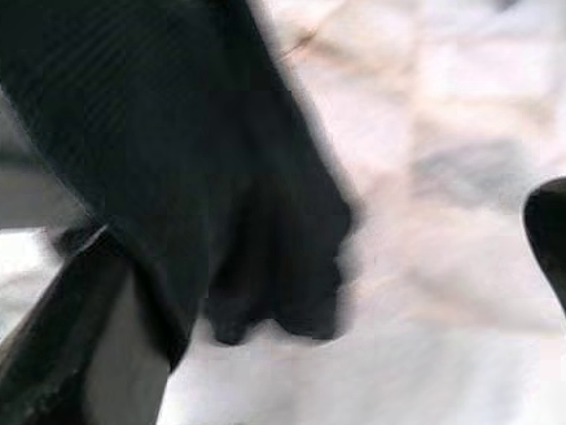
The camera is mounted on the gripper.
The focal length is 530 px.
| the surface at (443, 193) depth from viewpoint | 84.8 cm |
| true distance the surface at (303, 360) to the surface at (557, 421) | 35.9 cm |
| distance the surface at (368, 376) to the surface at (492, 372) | 17.6 cm |
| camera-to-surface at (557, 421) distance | 69.9 cm |
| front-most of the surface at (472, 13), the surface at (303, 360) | The surface at (303, 360) |
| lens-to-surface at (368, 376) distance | 74.8 cm |
